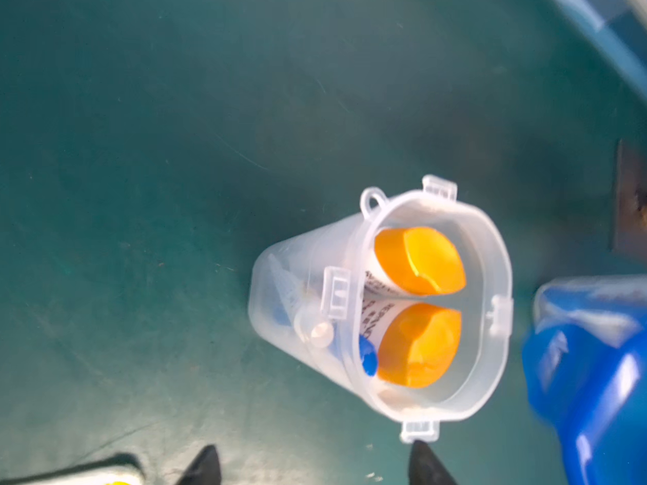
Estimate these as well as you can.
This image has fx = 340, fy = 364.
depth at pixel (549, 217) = 38.7 cm
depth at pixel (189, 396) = 20.7 cm
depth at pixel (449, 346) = 14.6 cm
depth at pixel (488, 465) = 32.6 cm
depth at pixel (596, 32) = 44.1 cm
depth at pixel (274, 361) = 23.3 cm
